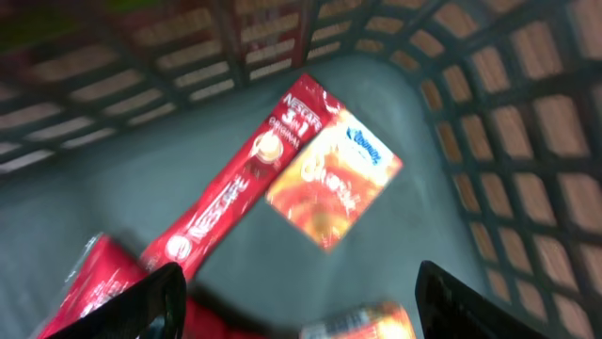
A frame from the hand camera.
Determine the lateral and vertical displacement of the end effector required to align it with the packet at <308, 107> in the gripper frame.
0.2 in right, 0.8 in up
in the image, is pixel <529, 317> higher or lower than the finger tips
lower
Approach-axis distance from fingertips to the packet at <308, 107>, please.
approximately 4.9 in
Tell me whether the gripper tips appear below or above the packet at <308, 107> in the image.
below
